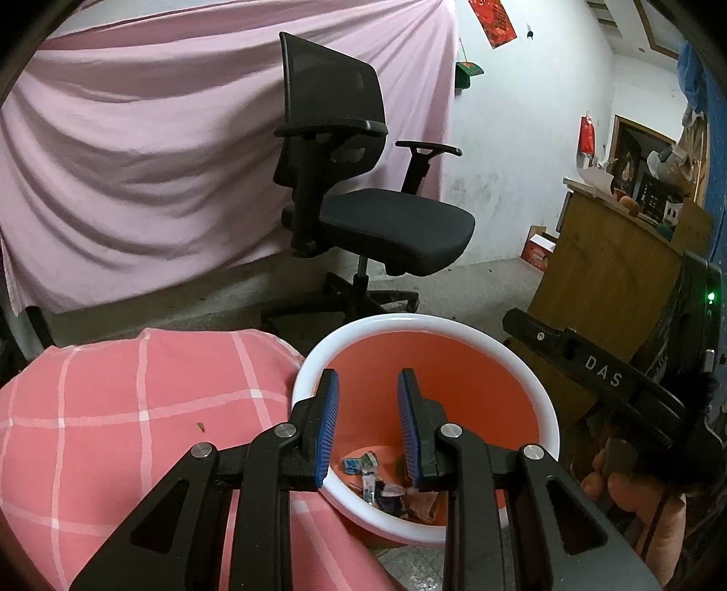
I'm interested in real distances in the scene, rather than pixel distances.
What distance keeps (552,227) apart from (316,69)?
2.499m

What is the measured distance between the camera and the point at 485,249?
1715 millimetres

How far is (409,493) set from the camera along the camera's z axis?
0.393 meters

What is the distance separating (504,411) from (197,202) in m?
0.925

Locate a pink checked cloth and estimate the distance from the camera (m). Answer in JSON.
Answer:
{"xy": [136, 409], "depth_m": 0.161}

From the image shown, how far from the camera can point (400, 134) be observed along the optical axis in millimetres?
915

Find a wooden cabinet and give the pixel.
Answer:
(605, 273)

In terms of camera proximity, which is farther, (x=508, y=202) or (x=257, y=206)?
(x=508, y=202)

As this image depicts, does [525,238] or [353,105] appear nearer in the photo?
[353,105]

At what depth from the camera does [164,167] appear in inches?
22.70

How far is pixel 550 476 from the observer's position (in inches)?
1.84

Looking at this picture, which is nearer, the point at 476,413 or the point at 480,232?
the point at 476,413

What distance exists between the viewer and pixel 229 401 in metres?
0.197

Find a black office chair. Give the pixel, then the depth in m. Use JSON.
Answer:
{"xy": [364, 214], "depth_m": 0.611}

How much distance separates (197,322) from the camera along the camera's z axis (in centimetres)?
95.4

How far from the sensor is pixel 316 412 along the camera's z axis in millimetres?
81

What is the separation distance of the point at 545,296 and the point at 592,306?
163 millimetres

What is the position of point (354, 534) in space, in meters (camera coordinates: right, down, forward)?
(-0.008, 0.162, 0.151)

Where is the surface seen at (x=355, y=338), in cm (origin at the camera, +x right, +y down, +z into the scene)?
(-1.1, 3.5, 31.9)

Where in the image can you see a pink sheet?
[136, 159]

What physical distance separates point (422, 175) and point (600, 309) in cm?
70.8
